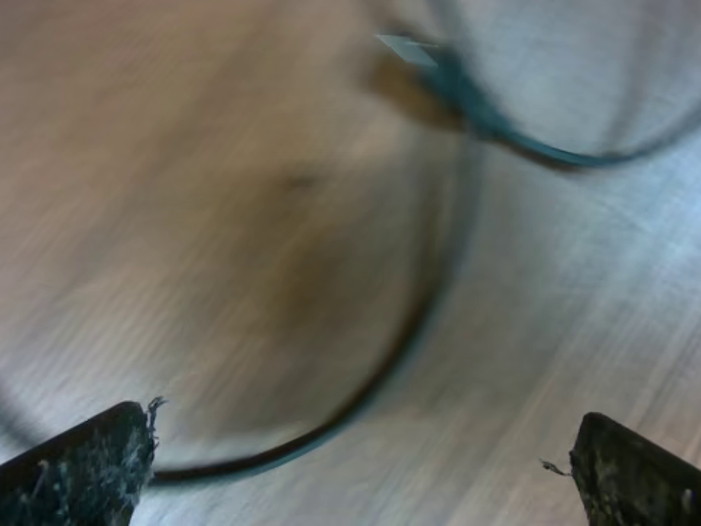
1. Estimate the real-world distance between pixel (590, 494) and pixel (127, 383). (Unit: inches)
Approximately 4.8 inches.
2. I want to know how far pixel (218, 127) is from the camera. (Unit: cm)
About 14.3 centimetres.
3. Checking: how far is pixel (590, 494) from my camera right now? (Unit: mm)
Maybe 87 millimetres.
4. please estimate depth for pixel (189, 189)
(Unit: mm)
Estimated at 142 millimetres.
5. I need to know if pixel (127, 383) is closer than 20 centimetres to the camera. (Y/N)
Y
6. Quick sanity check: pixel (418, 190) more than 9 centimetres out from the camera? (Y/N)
Y
